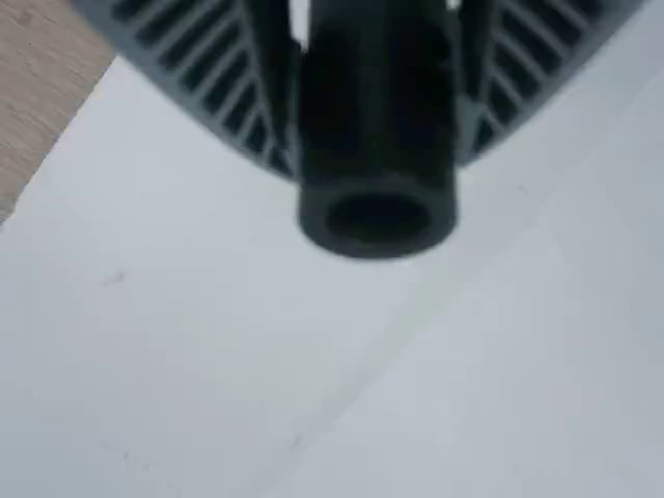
**From where this photo was taken, how far away is pixel [84, 286] in m? Return JSON.**
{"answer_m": 0.208}

**what is distance of pixel [74, 374] to the camera
In m, please. Return JSON.**
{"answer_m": 0.215}

**what is distance of pixel [62, 329] to the camera
In m, please. Return JSON.**
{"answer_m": 0.210}

**Does pixel [335, 272] sit beyond the 0.5 meters mark from the camera? Return JSON.**
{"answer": false}

**i need the depth for pixel [38, 180]
In m, please. Return JSON.**
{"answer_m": 0.196}

**Say the depth of pixel [65, 422]. In m, please. Return JSON.**
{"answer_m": 0.218}

**Depth estimate for pixel [126, 432], please. In m, please. Return JSON.**
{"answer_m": 0.225}

**Please determine how far apart pixel [335, 272] and pixel [84, 286] are. In m, please. Return JSON.**
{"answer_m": 0.112}

